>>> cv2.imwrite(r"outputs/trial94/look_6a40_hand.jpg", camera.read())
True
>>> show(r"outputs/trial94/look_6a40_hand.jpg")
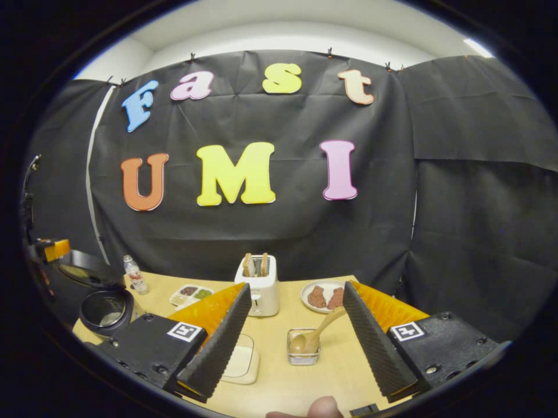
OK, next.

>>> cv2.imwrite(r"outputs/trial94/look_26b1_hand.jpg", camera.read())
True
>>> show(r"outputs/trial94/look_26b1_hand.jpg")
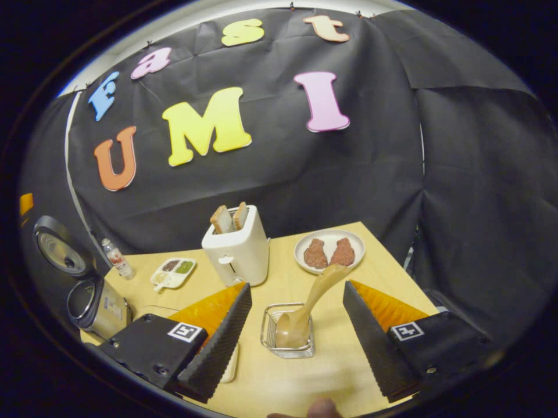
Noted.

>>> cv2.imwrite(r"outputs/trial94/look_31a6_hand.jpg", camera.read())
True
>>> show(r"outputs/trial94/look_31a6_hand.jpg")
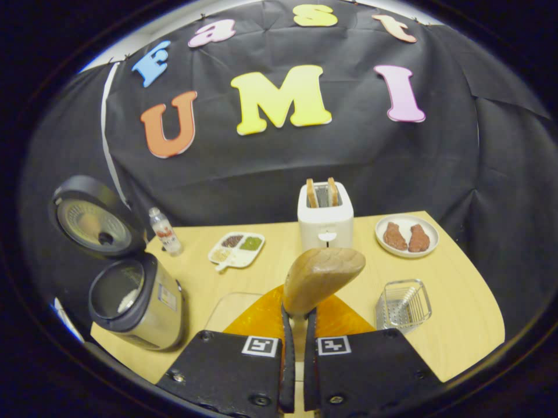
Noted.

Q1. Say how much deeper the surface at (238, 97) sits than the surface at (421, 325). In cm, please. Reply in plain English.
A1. The surface at (238, 97) sits deeper in the scene than the surface at (421, 325), by 37.9 centimetres.

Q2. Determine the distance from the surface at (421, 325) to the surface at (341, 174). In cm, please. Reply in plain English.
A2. The surface at (341, 174) lies at a distance from the surface at (421, 325) of about 60.7 centimetres.

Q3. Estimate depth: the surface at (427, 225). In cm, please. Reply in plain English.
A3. Relative to the camera, the surface at (427, 225) sits at a depth of 43.9 centimetres.

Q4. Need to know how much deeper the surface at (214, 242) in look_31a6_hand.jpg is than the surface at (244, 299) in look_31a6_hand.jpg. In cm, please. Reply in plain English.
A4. Behind the surface at (244, 299) in look_31a6_hand.jpg, at a greater camera distance, sits the surface at (214, 242) in look_31a6_hand.jpg, by 24.2 centimetres.

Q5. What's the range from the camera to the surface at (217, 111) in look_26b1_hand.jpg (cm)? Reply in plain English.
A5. Relative to the camera, the surface at (217, 111) in look_26b1_hand.jpg sits at a depth of 61.3 centimetres.

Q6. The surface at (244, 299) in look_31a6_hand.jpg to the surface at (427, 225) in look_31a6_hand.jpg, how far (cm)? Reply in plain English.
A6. The distance from the surface at (244, 299) in look_31a6_hand.jpg to the surface at (427, 225) in look_31a6_hand.jpg is 57.0 centimetres.

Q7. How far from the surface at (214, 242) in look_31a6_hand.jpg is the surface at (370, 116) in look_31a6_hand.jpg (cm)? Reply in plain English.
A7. The distance separating the surface at (370, 116) in look_31a6_hand.jpg and the surface at (214, 242) in look_31a6_hand.jpg is roughly 77.2 centimetres.

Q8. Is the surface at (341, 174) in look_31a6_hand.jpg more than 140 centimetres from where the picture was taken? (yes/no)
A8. no

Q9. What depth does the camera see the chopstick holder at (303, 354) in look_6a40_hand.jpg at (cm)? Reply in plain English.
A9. From the lens, the chopstick holder at (303, 354) in look_6a40_hand.jpg is about 28.5 centimetres away.

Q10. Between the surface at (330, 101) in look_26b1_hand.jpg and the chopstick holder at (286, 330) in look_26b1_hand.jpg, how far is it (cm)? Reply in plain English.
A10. The distance separating the chopstick holder at (286, 330) in look_26b1_hand.jpg and the surface at (330, 101) in look_26b1_hand.jpg is roughly 80.7 centimetres.

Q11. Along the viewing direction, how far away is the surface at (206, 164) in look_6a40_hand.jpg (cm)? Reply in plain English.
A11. Looking through the camera, the surface at (206, 164) in look_6a40_hand.jpg is about 79.7 centimetres away.

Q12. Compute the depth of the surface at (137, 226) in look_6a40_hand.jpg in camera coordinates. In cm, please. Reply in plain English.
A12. The estimated depth of the surface at (137, 226) in look_6a40_hand.jpg from the camera is 75.5 centimetres.

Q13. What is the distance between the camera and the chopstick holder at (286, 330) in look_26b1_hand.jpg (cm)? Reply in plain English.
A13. From the look of it, the chopstick holder at (286, 330) in look_26b1_hand.jpg is 22.9 centimetres from the camera.

